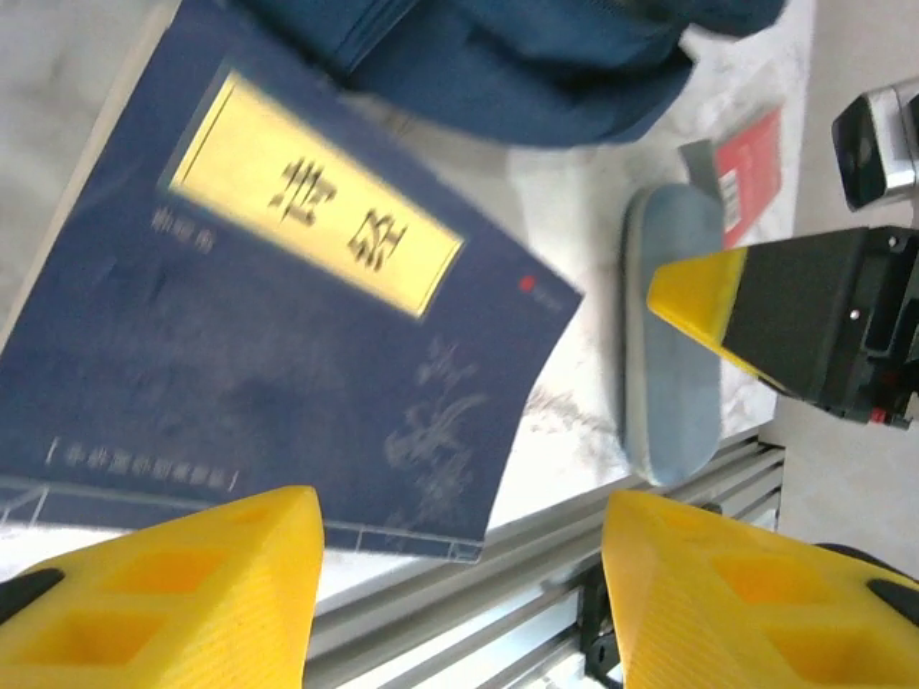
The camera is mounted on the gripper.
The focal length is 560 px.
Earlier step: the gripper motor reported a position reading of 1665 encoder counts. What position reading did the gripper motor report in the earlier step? It reported 1665 encoder counts.
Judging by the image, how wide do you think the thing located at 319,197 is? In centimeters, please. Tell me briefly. 3.2 centimetres
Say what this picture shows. A gripper with yellow fingers is above a pale marbled surface holding a dark blue book, a blue-grey rounded case and some dark blue fabric.
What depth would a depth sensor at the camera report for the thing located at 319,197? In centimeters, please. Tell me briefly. Looks like 16.0 centimetres.
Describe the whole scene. A dark blue book with a pale yellow panel and Chinese characters lies on a light marbled surface, with dark blue fabric above it and a blue-grey rounded case to its right. Two yellow gripper fingers reach in from the bottom, and another black and yellow device comes in from the right. Metal rails run along the edge of the surface.
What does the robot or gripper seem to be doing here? It seems to be handling or arranging items on a tabletop, perhaps about to pick one up.
